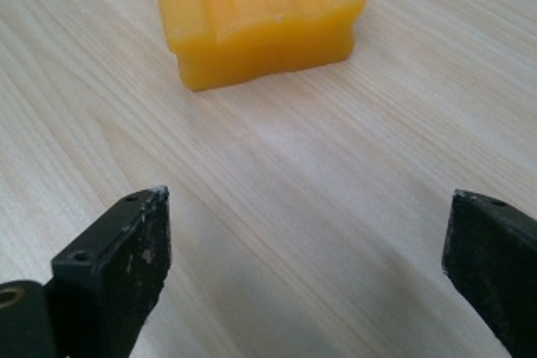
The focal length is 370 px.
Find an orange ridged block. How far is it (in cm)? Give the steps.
Position in the image: (250, 27)
Endpoints: (165, 33), (351, 33)
Size in the image = 351 - 165 = 186 px
Actual size ~ 7.0 cm
Depth = focal length * actual size / size in the image = 370 * 7.0 / 186 = 13.9 cm
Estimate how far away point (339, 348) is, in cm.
11.5
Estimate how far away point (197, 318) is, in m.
0.119
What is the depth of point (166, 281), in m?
0.124
